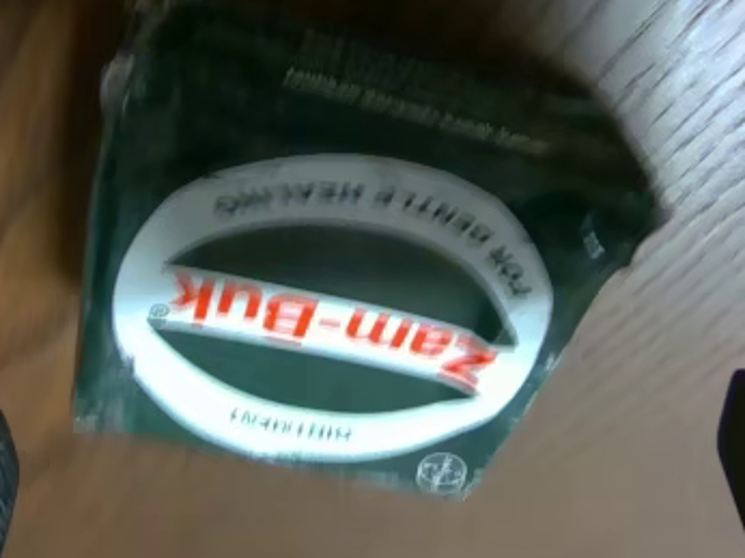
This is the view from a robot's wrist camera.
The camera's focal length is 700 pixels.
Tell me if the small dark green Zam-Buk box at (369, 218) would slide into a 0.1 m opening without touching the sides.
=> Yes
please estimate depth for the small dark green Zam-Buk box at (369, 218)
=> Roughly 80 mm from the viewpoint.
